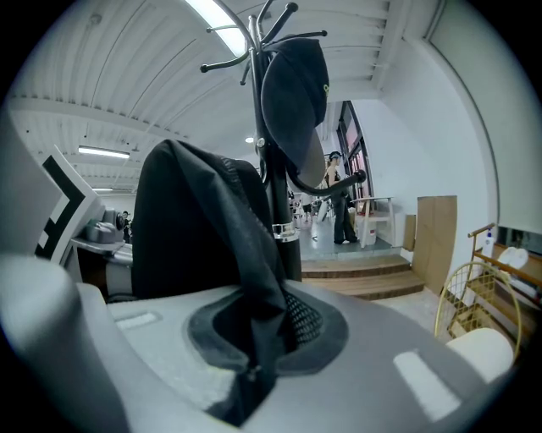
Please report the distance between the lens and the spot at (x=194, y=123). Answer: 1.94 metres.
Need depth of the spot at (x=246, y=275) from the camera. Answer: 0.09 metres.
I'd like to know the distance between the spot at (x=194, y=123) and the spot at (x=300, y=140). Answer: 2.92 metres.
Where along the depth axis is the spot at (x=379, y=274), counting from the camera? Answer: 1.21 metres.
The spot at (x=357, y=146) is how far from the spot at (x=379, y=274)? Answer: 3.77 metres.
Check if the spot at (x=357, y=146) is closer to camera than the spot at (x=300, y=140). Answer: No.
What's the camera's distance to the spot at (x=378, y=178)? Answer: 2.08 metres.
